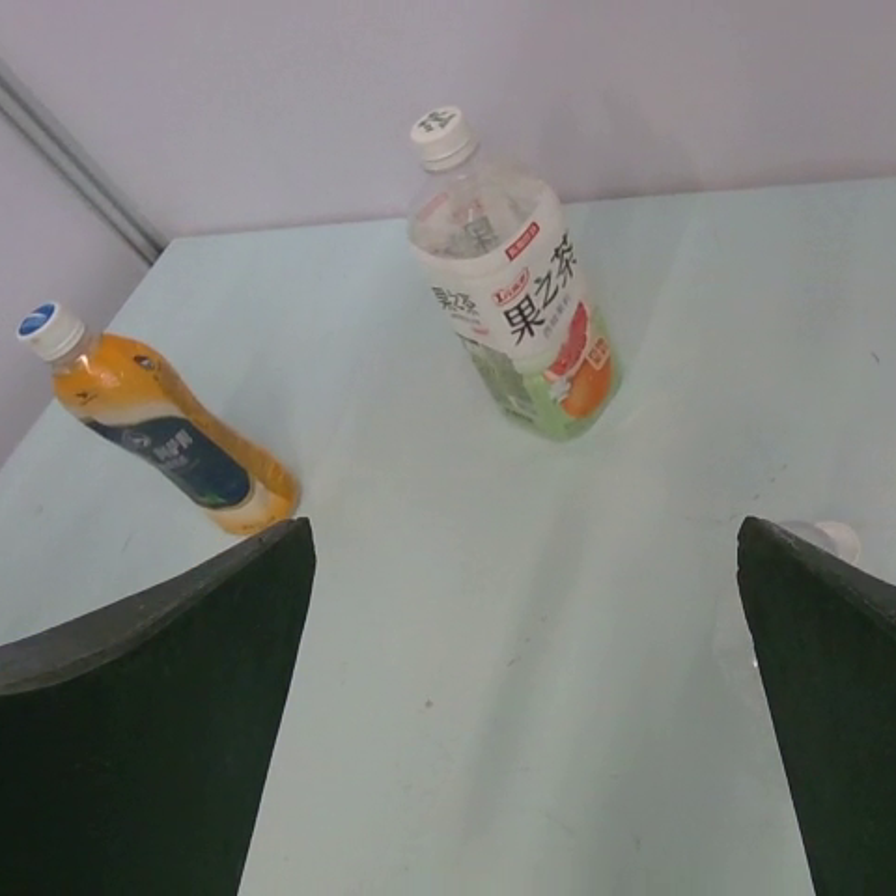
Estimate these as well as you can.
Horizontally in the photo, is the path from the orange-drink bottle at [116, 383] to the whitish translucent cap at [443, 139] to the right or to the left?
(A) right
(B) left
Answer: (A) right
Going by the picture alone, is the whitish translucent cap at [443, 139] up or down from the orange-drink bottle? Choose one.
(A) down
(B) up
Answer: (B) up
